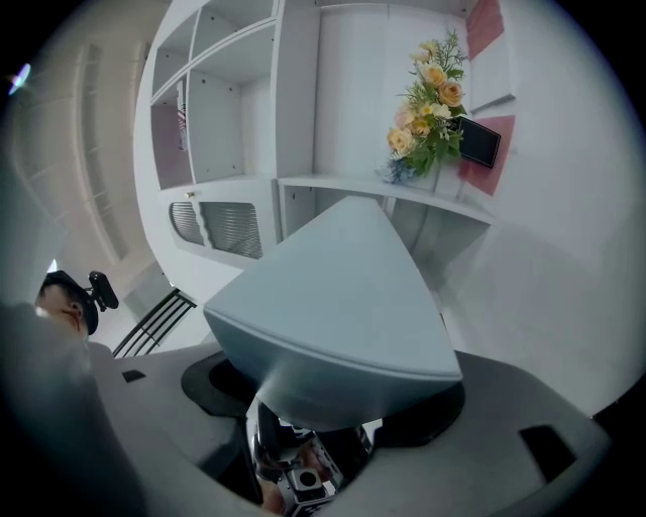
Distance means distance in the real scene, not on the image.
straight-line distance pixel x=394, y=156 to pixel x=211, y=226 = 59.2 centimetres
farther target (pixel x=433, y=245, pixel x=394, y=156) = pixel x=433, y=245
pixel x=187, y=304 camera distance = 185.9 centimetres
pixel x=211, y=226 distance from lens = 47.6 centimetres
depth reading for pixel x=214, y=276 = 114.9 centimetres
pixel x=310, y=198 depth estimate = 52.1 centimetres
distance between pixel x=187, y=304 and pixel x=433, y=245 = 294.0 centimetres
